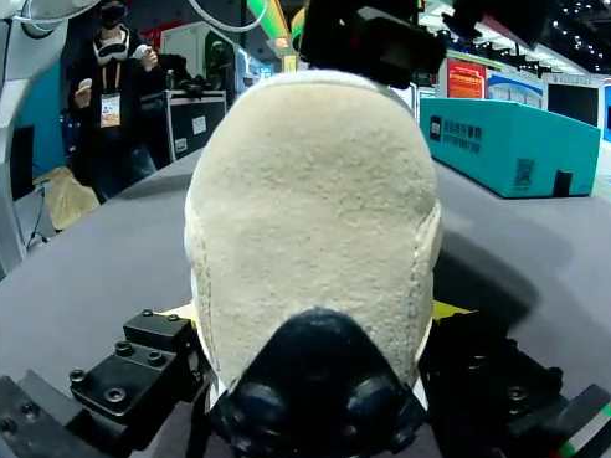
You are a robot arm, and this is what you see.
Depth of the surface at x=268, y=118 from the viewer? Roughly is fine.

about 6cm

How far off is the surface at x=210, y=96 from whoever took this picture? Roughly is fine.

about 224cm

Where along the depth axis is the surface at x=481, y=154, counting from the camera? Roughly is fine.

about 35cm

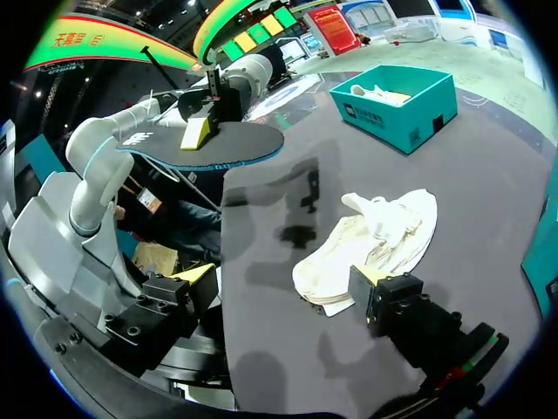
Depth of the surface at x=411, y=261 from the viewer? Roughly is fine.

about 23cm

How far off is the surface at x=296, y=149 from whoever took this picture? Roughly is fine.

about 73cm

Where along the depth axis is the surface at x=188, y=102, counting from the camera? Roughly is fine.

about 23cm

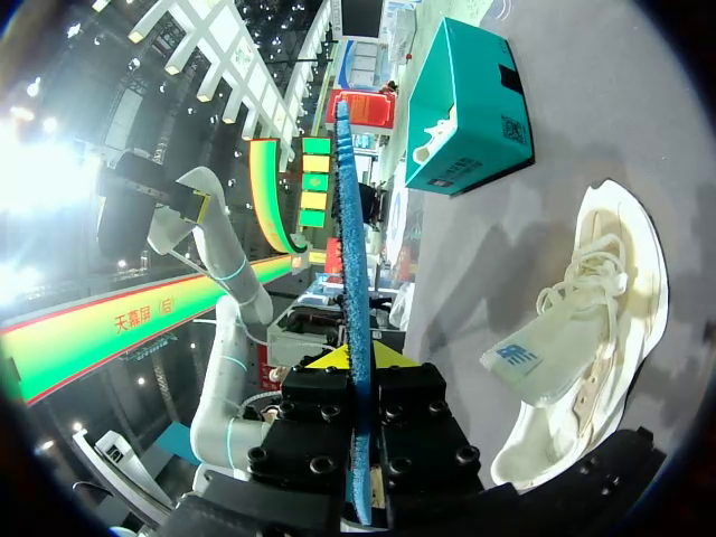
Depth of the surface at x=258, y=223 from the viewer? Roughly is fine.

about 758cm

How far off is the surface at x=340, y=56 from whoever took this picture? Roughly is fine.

about 628cm

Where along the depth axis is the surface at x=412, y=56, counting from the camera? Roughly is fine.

about 428cm

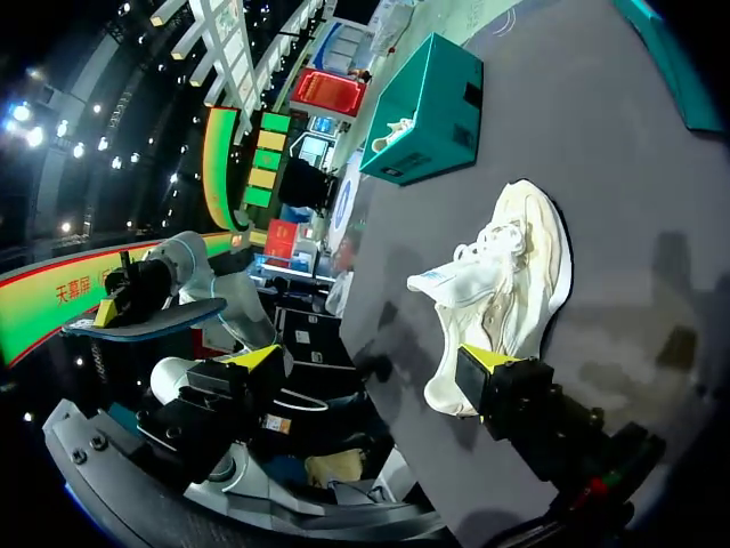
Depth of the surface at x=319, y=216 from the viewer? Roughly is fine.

about 647cm

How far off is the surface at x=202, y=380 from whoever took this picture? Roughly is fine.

about 6cm

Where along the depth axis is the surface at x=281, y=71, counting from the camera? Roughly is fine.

about 595cm

